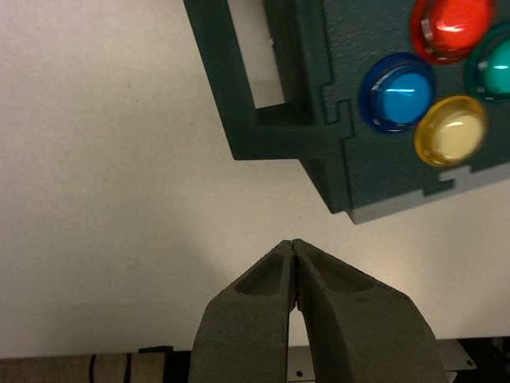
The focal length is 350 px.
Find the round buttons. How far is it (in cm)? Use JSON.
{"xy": [451, 131], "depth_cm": 14.7}
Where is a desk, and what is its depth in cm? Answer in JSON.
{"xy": [76, 200], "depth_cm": 23.3}
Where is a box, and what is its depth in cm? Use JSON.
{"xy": [347, 159], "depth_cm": 15.4}
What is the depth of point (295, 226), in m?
0.271
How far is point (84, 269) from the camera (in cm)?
25.9
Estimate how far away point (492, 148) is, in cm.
16.4
